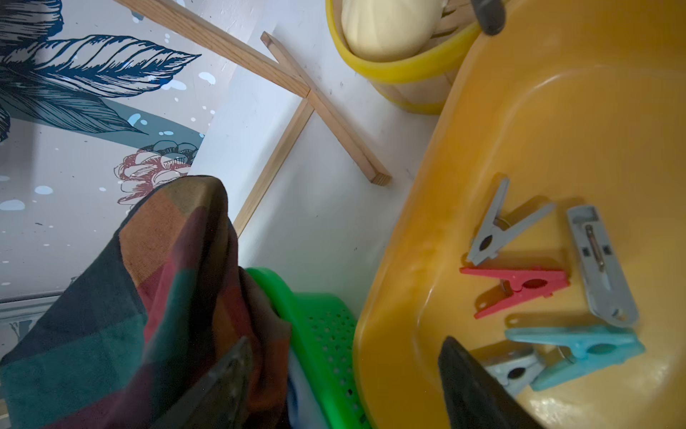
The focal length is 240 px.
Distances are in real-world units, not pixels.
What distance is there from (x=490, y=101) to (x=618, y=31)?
5.6 centimetres

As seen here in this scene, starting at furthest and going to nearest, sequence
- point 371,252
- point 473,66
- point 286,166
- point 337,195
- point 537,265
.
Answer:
point 286,166 → point 337,195 → point 371,252 → point 537,265 → point 473,66

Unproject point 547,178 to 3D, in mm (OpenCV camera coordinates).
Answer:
(124, -19, 147)

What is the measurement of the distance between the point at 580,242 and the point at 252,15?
515 mm

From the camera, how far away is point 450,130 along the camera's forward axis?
0.131 m

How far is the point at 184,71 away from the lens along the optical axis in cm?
43.4

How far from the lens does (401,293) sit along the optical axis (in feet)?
0.563

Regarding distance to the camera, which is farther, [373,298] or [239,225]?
[239,225]

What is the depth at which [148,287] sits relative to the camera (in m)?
0.146

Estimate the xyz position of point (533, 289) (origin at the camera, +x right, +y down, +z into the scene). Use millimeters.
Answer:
(111, 42, 141)

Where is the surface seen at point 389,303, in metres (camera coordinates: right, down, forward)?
(0.032, 0.059, 0.165)

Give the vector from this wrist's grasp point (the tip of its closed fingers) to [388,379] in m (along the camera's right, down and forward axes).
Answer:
(0.030, 0.056, 0.069)

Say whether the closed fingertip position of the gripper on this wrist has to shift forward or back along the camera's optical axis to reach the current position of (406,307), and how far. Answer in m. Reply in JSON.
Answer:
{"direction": "forward", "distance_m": 0.085}

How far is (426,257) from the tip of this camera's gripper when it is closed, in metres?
0.103

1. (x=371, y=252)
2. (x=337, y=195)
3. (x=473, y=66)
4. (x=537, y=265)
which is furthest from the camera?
(x=337, y=195)

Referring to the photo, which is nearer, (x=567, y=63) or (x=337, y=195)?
(x=567, y=63)

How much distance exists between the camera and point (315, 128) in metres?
0.282

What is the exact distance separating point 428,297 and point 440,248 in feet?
0.125

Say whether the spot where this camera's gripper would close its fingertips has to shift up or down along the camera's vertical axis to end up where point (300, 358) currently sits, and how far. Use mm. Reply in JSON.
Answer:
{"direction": "down", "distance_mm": 26}

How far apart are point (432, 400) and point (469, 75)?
0.195 m

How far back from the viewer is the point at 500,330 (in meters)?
0.158

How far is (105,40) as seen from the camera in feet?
1.194

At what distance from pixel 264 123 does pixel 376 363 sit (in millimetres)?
320

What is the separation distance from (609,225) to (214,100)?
0.581m

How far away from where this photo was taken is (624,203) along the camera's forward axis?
0.127 metres

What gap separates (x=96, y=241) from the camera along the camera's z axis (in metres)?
0.613

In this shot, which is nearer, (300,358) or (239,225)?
(300,358)
